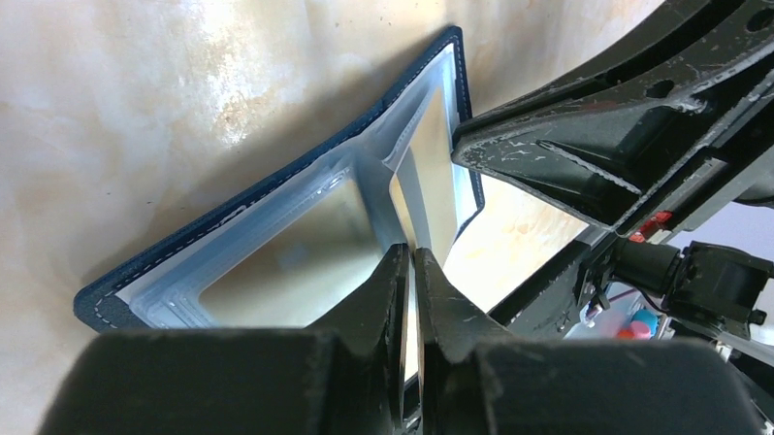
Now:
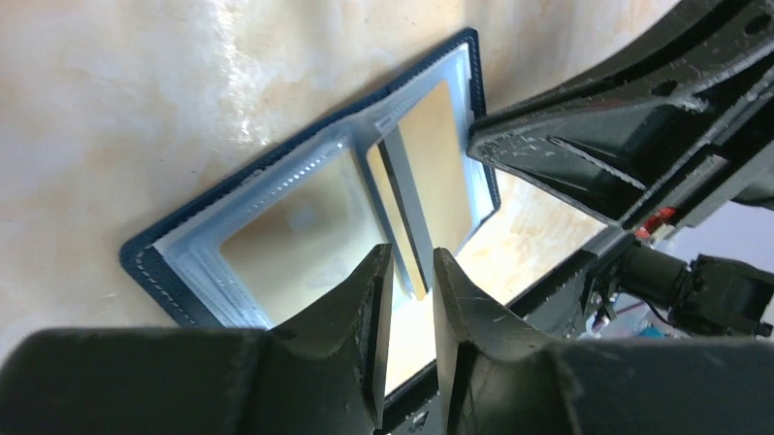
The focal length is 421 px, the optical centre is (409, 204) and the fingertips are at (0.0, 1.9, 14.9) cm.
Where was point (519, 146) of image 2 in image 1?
[507, 151]
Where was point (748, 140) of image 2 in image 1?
[748, 140]
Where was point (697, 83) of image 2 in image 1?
[696, 84]
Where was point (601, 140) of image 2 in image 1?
[594, 143]
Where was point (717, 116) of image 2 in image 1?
[716, 118]
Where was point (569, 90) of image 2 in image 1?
[559, 90]
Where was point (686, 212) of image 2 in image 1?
[683, 217]
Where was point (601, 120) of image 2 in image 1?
[594, 123]
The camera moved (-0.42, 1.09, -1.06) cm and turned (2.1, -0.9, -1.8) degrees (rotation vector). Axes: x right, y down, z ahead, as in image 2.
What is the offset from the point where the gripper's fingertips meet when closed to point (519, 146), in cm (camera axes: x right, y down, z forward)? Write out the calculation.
In image 1: (507, 151)
Lens distortion: small
With the camera's turn undone = (507, 151) rotated by (-2.1, 0.9, 1.8) degrees = (515, 170)
Shift in y = 170 - 146 = 24 px
Pixels from centre = 170 - 204 = -34 px
Depth = (focal length * move down - pixels from centre * move ahead) / shift = (421 * 1.09 - (-34) * (-1.06)) / 24 = (458.89 - 36.04) / 24 = 422.85 / 24 = 17.6 cm
Right of the camera = (x - centre x) * depth / focal length = (519 - 409) * 17.6 / 421 = 4.6 cm
Down from the camera = (y - centre y) * depth / focal length = (146 - 204) * 17.6 / 421 = -2.4 cm
From the fingertips = (right, down, depth) - fingertips = (4.6, -2.4, 17.6) - (0.0, 1.9, 14.9) = (4.6, -4.3, 2.7) cm
Is that point where the fingertips would close? no
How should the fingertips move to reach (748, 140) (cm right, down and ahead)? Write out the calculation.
In image 1: (748, 140)
Lens distortion: small
With the camera's turn undone = (748, 140) rotated by (-2.1, 0.9, 1.8) degrees = (759, 166)
Shift in y = 166 - 140 = 26 px
Pixels from centre = 166 - 204 = -38 px
Depth = (focal length * move down - pixels from centre * move ahead) / shift = (421 * 1.09 - (-38) * (-1.06)) / 26 = (458.89 - 40.28) / 26 = 418.61 / 26 = 16.1 cm
Right of the camera: about 13.2 cm
Down from the camera: about -2.5 cm
From the fingertips = (right, down, depth) - fingertips = (13.2, -2.5, 16.1) - (0.0, 1.9, 14.9) = (13.2, -4.4, 1.2) cm
Is that point where the fingertips would close? no
